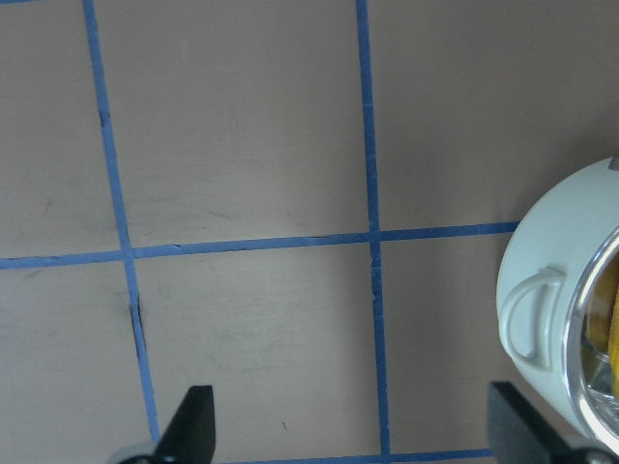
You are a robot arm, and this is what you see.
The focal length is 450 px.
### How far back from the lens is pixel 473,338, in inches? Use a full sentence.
The distance from the camera to pixel 473,338 is 17.5 inches.

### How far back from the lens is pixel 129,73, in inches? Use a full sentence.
The distance from the camera to pixel 129,73 is 15.9 inches.

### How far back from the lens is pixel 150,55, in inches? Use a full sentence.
The distance from the camera to pixel 150,55 is 15.8 inches.

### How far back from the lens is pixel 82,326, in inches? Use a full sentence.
The distance from the camera to pixel 82,326 is 17.7 inches.

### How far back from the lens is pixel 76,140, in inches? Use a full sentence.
The distance from the camera to pixel 76,140 is 16.4 inches.

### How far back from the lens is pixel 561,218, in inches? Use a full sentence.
The distance from the camera to pixel 561,218 is 13.4 inches.

